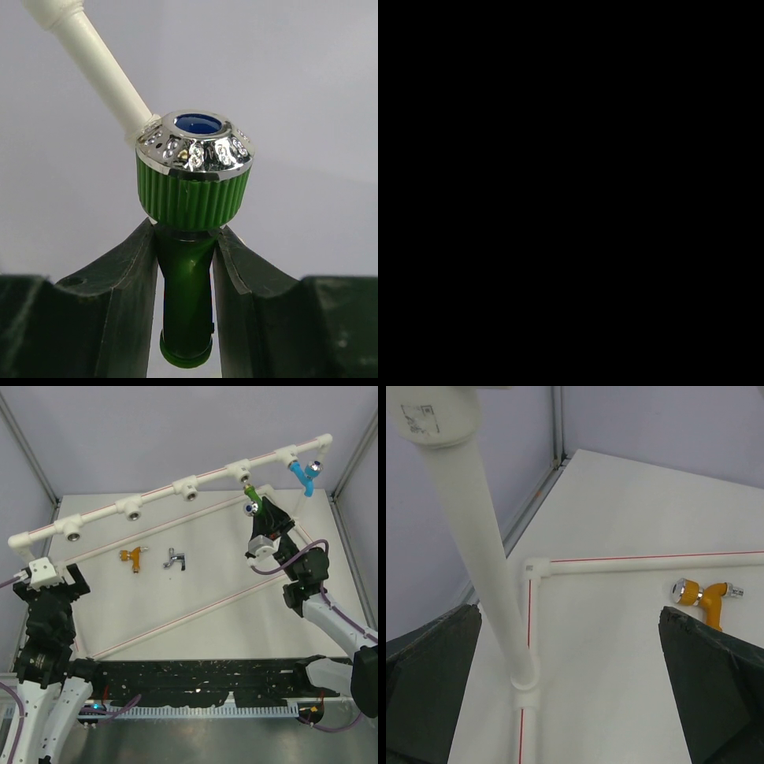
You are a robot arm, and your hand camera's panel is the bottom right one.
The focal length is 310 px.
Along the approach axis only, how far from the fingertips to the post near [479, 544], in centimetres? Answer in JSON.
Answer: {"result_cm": 3.9}
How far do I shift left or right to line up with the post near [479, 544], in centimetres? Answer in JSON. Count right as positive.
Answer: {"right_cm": -4.8}
